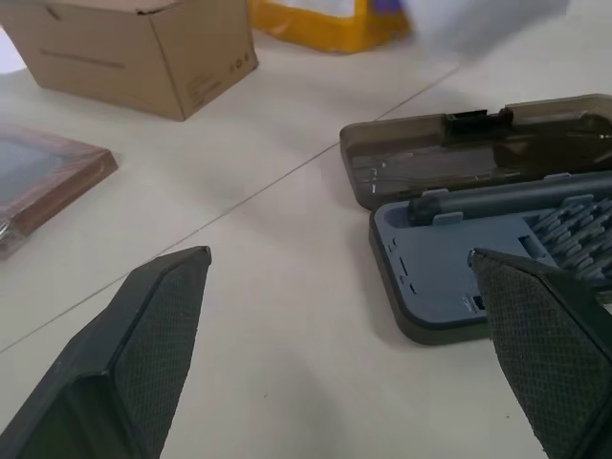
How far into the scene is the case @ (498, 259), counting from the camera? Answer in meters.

0.089 m or so.

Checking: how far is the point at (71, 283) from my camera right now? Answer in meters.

The point at (71, 283) sits about 0.208 m away.

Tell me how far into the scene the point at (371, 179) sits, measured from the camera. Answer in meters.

The point at (371, 179) sits about 0.236 m away.

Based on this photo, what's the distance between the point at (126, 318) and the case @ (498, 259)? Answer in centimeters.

My estimate is 8.0 cm.

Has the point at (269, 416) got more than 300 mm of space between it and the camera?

no

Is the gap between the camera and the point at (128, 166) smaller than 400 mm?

yes

